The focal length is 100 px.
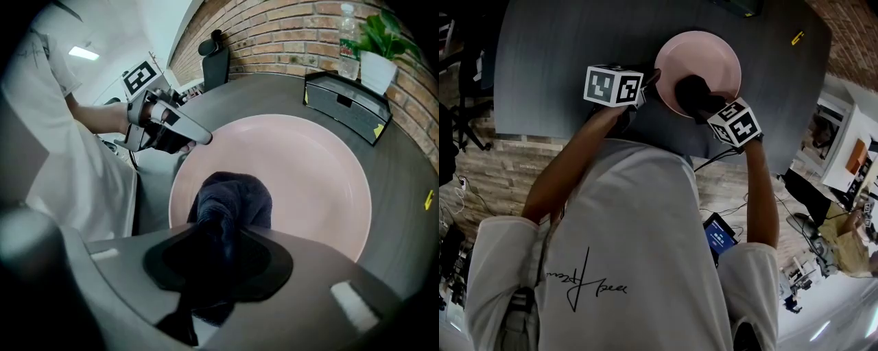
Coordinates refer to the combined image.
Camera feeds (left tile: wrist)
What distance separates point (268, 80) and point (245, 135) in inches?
17.71

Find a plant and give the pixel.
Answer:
[381,34]

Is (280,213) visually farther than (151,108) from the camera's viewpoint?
No

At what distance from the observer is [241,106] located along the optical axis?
0.279 m

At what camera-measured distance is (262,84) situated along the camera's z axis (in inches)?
13.97

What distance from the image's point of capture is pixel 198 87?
112.4cm

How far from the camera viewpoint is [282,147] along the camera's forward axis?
14.8 cm

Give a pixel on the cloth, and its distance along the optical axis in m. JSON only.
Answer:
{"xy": [229, 198], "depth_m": 0.100}

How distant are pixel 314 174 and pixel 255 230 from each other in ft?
0.374

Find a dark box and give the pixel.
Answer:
(346,102)

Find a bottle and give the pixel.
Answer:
(349, 31)

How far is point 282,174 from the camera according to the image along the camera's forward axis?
0.423 feet

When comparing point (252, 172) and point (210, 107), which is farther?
point (210, 107)

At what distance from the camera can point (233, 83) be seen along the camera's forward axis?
47.9 cm

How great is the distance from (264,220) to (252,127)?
0.156 meters

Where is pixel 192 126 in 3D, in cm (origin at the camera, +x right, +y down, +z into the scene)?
(-4.2, -6.9, 14.8)

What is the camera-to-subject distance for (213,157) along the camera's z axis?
0.598ft

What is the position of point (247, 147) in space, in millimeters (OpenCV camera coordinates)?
(48, -41, 174)

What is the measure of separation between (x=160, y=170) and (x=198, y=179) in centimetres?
13.1

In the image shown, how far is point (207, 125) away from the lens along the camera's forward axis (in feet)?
0.916

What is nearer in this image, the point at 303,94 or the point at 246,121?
the point at 246,121

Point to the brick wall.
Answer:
[274, 34]
